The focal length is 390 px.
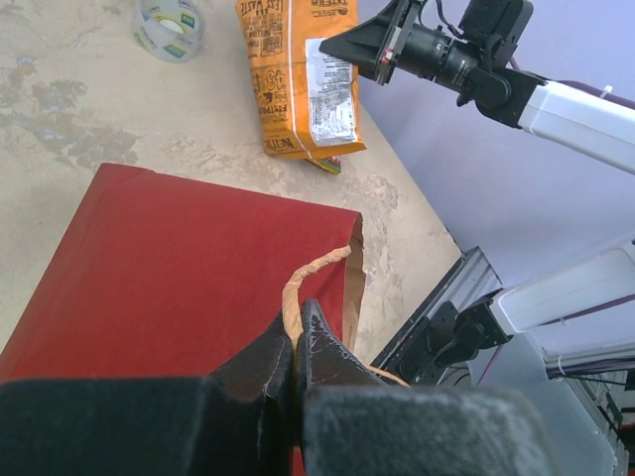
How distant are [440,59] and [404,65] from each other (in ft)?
0.150

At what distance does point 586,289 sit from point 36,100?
0.675 metres

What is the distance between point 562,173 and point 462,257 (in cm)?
24.8

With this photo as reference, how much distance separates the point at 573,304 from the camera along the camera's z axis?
464 millimetres

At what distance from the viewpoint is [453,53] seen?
47.9cm

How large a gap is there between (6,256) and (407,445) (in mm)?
454

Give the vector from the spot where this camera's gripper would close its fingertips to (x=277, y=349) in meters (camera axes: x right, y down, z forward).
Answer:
(-0.003, 0.001, -0.056)

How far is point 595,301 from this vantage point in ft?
1.466

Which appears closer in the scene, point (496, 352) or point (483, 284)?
point (496, 352)

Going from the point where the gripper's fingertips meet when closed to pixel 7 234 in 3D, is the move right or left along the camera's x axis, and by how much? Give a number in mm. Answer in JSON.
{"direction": "left", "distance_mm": 298}

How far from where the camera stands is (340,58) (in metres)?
0.504

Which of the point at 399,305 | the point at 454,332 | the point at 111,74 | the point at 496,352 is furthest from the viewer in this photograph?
the point at 496,352

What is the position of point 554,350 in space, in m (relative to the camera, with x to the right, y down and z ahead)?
(0.503, 0.237, 0.829)

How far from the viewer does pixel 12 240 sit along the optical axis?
371 mm

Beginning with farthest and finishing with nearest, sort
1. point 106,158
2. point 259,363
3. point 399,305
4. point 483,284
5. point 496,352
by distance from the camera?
point 483,284, point 496,352, point 399,305, point 106,158, point 259,363

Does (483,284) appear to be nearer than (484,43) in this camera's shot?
No

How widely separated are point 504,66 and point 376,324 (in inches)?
15.62

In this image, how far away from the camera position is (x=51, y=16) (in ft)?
1.594

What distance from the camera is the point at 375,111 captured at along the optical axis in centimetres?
85.5

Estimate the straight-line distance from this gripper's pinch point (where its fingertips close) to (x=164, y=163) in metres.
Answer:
0.421

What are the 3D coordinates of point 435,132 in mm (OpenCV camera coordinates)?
(233, -225, 796)

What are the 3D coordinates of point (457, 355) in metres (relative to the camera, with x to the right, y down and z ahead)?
(0.209, 0.176, 0.592)

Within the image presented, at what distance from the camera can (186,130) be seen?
1.762 ft

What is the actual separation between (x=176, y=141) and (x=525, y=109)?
0.442m

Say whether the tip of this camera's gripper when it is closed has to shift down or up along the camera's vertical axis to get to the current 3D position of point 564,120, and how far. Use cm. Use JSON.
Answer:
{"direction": "up", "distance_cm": 16.0}

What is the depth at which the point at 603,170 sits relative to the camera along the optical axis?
643mm

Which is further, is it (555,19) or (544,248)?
(544,248)
